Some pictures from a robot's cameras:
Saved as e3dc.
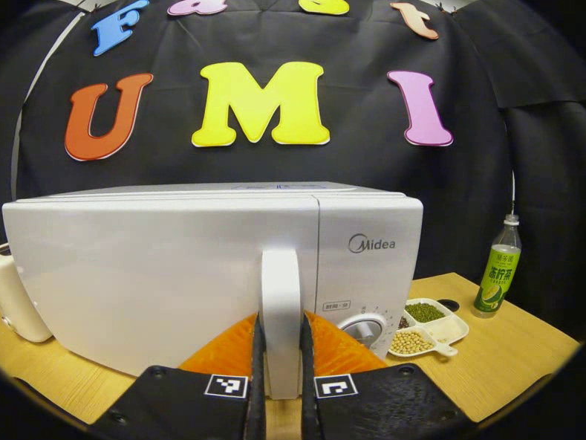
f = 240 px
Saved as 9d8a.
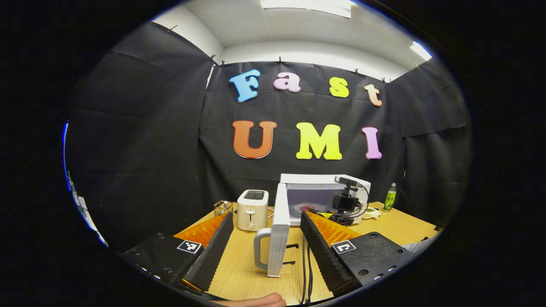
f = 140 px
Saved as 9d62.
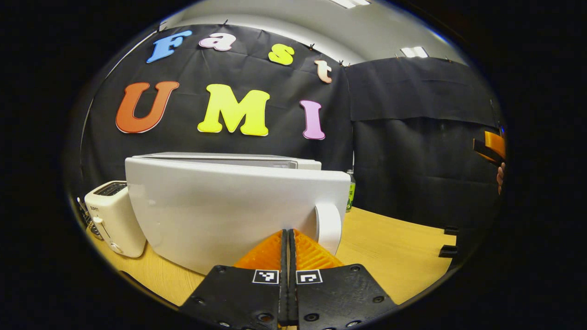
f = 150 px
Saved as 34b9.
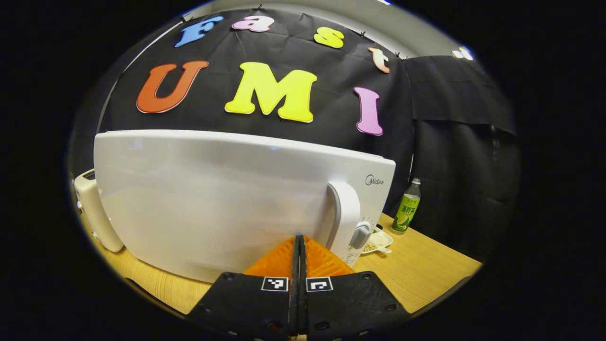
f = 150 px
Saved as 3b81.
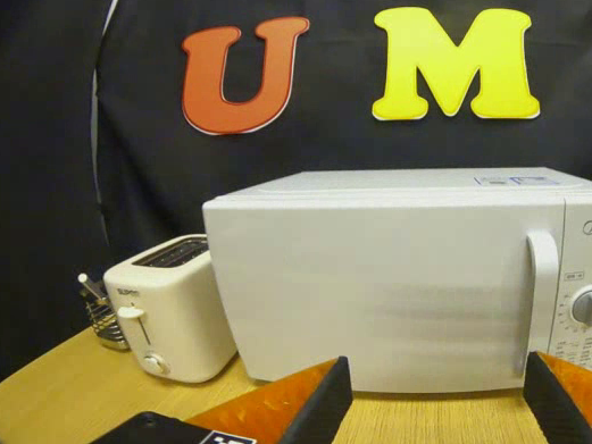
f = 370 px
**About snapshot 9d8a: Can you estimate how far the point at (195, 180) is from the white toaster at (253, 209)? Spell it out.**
Five hundred sixty-five millimetres.

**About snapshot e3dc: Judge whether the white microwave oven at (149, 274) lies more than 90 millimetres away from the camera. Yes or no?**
Yes.

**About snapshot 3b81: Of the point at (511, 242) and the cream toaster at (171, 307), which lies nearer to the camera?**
The point at (511, 242).

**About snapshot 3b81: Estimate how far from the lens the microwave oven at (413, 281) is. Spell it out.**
Two hundred ninety-one millimetres.

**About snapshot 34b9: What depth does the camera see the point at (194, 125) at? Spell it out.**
Four hundred fourteen millimetres.

